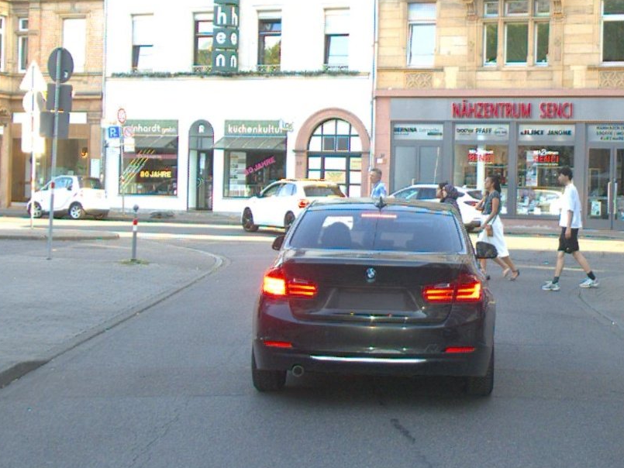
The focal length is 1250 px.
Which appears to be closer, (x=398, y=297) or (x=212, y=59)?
(x=398, y=297)

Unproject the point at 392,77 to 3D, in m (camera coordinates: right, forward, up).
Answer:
(2.93, 45.48, 5.46)

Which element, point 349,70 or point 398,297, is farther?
point 349,70

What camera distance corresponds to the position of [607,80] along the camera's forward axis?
138 feet

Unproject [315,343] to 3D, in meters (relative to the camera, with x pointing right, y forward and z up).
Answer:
(0.03, 8.52, -0.71)

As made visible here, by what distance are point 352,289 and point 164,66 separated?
42.2 m

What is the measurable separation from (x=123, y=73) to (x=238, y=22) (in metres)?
5.70

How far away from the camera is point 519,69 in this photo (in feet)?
142

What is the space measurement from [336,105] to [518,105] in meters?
7.10

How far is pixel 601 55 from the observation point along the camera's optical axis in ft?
138

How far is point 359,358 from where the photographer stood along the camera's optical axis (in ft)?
27.7

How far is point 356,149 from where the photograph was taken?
152 feet

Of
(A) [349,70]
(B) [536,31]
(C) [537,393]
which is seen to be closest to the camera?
(C) [537,393]

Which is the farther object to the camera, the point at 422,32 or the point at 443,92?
the point at 422,32

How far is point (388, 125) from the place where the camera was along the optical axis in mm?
45561

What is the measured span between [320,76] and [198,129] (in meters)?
5.83

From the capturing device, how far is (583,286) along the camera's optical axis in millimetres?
19639

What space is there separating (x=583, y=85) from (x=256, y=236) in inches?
582

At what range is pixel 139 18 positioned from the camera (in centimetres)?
5051

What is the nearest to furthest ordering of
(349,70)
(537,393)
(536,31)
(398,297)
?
(398,297) → (537,393) → (536,31) → (349,70)

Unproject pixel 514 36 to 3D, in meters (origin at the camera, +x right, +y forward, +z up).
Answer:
(8.05, 49.18, 7.49)

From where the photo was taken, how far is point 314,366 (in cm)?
863

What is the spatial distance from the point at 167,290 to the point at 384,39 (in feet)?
93.8
